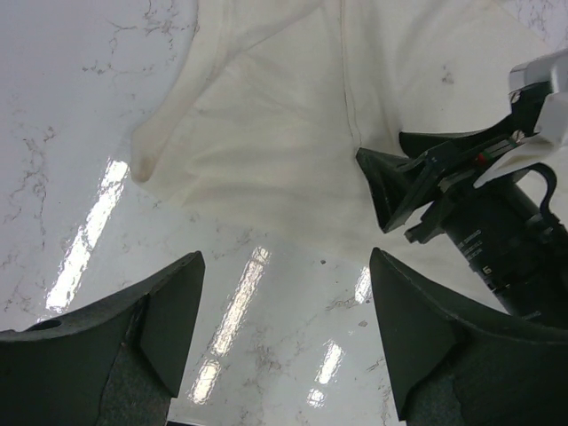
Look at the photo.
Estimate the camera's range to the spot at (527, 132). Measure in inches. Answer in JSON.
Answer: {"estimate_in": 7}
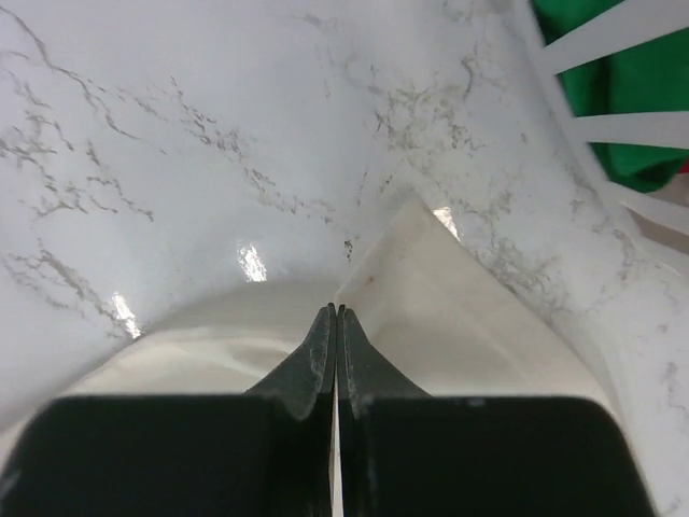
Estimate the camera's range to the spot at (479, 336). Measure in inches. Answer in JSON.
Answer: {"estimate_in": 7}
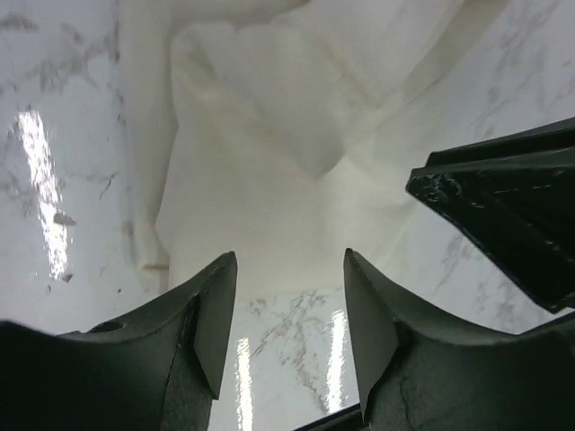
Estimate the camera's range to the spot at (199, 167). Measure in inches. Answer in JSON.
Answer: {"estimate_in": 8}
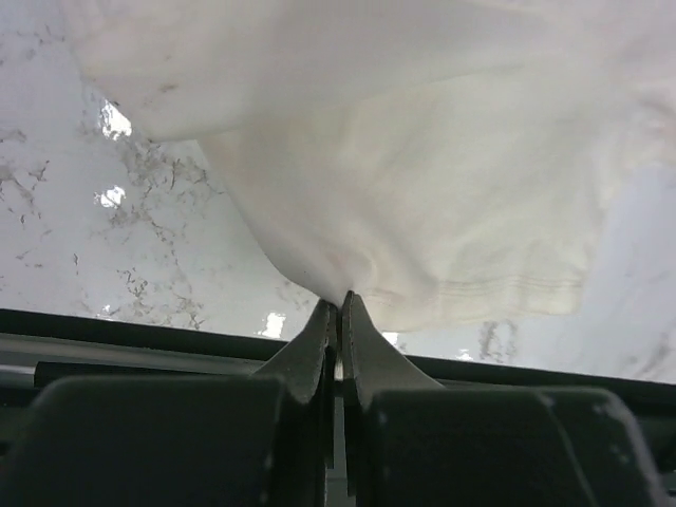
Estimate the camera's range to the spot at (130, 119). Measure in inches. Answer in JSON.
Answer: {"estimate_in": 5}
